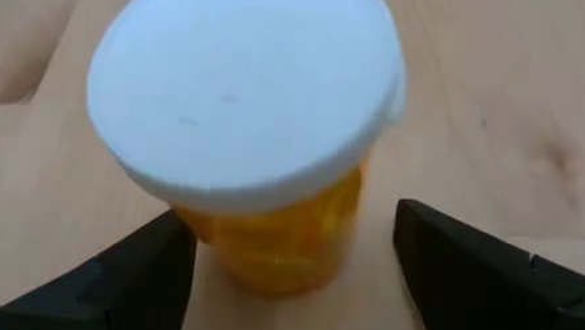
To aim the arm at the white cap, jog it 0.4 in left and 1.7 in up.
